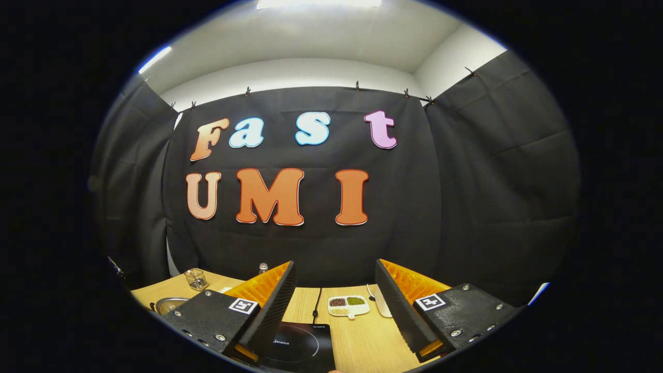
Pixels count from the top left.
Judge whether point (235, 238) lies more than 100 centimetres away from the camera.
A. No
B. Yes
A
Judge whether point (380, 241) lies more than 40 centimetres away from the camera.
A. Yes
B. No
A
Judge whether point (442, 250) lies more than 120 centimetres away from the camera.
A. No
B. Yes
A
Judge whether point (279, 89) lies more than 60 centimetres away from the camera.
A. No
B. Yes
B
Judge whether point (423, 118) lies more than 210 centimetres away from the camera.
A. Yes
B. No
B
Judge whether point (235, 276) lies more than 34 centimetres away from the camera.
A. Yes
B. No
A
